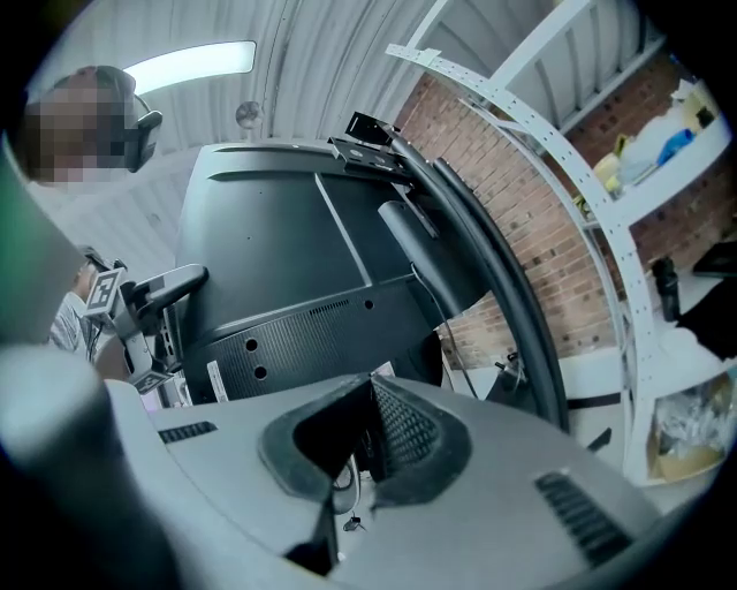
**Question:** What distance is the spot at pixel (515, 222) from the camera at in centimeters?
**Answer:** 77.8cm.

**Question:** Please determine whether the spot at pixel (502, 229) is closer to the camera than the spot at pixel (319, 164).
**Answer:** no

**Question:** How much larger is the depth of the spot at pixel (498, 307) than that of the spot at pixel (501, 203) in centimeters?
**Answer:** The spot at pixel (498, 307) is farther by 19.4cm.

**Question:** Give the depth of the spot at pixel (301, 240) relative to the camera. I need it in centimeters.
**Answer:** About 30.0cm.

